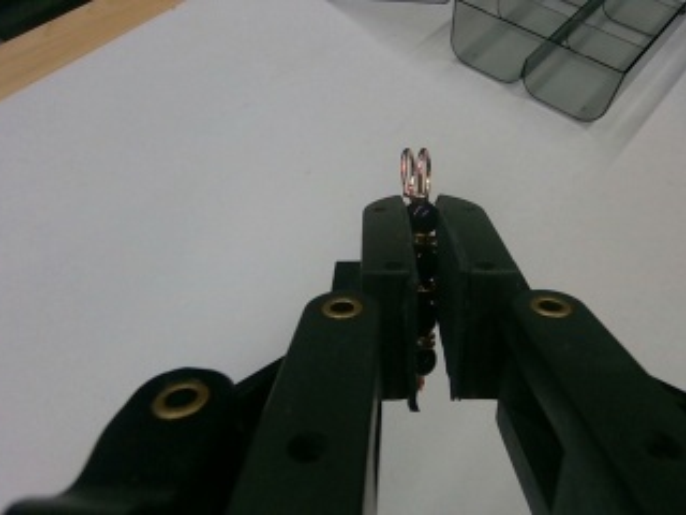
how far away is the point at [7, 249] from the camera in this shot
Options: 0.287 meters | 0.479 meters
0.287 meters
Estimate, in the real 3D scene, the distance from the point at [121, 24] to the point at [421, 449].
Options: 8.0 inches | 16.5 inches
16.5 inches
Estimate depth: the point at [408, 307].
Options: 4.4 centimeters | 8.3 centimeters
8.3 centimeters
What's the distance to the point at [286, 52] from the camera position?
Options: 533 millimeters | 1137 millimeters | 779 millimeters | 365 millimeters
365 millimeters
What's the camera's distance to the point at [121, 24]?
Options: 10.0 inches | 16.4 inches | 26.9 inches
16.4 inches
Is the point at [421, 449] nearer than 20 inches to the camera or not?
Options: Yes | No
Yes
